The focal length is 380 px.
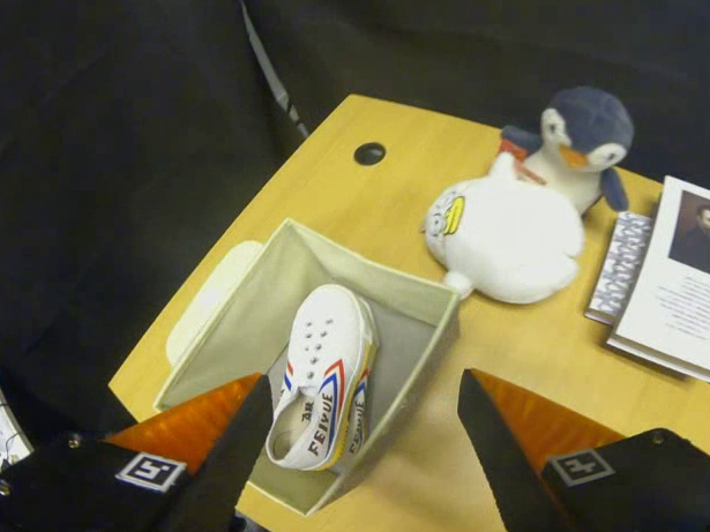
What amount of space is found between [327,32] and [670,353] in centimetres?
86.5

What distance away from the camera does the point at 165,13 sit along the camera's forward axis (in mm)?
578

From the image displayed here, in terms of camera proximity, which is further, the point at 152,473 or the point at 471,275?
the point at 471,275

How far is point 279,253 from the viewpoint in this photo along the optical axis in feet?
1.28

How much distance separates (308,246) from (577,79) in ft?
1.62

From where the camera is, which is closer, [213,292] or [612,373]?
[612,373]

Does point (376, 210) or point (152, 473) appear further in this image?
point (376, 210)

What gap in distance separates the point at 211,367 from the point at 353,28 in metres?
0.72

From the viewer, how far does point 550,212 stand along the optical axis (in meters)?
0.37

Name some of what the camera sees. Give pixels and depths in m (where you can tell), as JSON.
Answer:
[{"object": "penguin plush", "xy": [582, 139], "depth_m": 0.315}, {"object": "white plush toy", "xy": [503, 239], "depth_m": 0.378}, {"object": "open grey fabric storage box", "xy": [412, 299]}, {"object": "wooden table", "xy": [539, 358], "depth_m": 0.408}]

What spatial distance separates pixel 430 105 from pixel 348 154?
0.22 m

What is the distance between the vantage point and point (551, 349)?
409 mm

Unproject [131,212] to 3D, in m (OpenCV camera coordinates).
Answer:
(-0.567, -0.140, 0.830)

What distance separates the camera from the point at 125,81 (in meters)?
0.63

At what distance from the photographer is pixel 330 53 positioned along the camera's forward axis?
0.72 m

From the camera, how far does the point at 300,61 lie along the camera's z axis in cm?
79.5

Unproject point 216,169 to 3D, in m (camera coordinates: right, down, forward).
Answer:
(-0.380, -0.295, 0.950)

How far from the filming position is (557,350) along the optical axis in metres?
0.41
